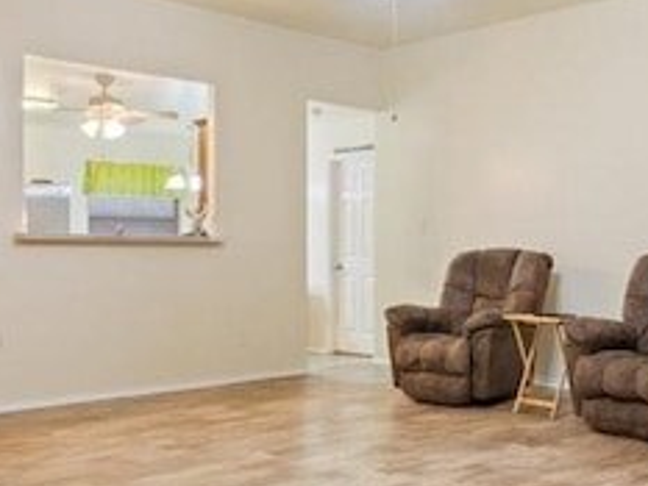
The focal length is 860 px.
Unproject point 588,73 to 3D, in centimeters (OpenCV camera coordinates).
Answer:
(194, -124, 606)

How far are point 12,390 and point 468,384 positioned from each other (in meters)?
2.92

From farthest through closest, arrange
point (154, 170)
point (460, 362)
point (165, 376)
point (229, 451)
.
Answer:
1. point (154, 170)
2. point (165, 376)
3. point (460, 362)
4. point (229, 451)

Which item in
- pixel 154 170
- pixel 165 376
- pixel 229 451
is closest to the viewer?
pixel 229 451

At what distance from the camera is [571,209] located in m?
6.16

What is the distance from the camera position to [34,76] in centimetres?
700

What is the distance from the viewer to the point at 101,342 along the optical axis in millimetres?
6256

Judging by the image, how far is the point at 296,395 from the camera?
6197mm

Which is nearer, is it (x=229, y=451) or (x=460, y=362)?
(x=229, y=451)

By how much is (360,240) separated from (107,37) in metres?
3.37

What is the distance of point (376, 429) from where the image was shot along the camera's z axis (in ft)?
16.3

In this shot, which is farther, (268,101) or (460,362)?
(268,101)

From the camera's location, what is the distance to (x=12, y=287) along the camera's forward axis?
588 centimetres

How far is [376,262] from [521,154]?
1929 mm

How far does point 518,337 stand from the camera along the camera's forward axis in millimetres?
5660

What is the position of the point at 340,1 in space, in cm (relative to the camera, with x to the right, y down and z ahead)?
(15, -175, 630)

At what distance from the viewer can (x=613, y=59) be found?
589 centimetres

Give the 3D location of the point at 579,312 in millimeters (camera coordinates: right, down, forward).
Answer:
(1881, 510, 6073)

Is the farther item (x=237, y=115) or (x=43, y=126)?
(x=43, y=126)

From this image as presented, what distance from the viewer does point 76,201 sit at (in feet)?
28.7

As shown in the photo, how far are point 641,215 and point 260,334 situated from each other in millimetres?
3138

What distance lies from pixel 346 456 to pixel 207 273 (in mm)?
2748

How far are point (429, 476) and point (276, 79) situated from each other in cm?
408
